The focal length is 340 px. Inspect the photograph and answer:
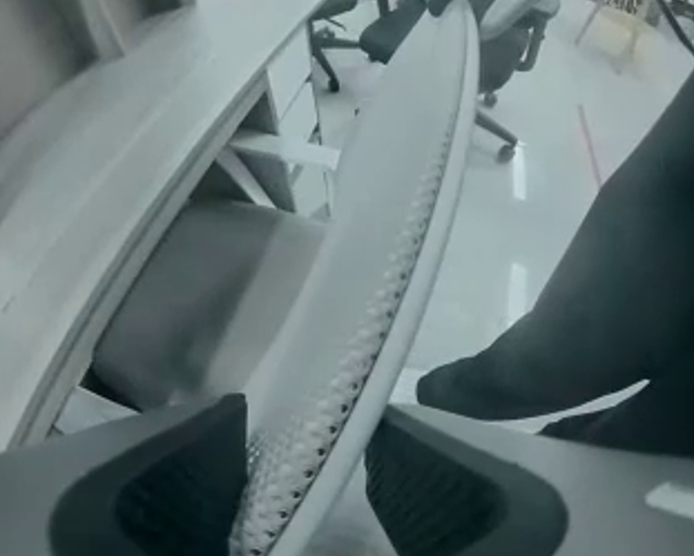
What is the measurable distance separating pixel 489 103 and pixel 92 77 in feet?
5.28

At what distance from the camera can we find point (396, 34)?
3.200 ft

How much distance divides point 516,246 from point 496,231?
0.285 feet

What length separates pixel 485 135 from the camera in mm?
1365

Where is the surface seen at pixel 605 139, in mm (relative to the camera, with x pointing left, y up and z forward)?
(-1271, 630, 1362)

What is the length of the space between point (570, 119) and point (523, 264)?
3.130 ft

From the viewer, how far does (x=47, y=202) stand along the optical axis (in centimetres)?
30.4

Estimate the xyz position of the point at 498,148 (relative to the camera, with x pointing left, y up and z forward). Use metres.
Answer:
(-0.656, 0.536, 1.325)

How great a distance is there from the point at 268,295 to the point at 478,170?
1.04 m

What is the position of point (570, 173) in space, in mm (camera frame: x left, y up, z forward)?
(-948, 417, 1263)

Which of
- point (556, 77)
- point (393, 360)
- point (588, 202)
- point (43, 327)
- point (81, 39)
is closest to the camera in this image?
point (393, 360)

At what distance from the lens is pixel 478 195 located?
3.970 ft

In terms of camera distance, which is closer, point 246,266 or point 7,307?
point 7,307

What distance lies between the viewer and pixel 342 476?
79 mm

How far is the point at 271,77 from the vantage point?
0.52 metres

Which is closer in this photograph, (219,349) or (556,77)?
(219,349)

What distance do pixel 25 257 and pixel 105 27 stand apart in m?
0.48

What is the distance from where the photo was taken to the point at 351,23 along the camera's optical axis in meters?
1.90

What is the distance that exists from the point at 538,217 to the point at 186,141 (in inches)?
47.88

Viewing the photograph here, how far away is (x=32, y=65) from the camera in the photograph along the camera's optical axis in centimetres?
39.5

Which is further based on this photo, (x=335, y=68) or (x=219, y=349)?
(x=335, y=68)

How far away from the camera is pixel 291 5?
0.53 metres

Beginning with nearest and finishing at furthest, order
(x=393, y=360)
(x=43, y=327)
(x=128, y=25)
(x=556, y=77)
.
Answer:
1. (x=393, y=360)
2. (x=43, y=327)
3. (x=128, y=25)
4. (x=556, y=77)
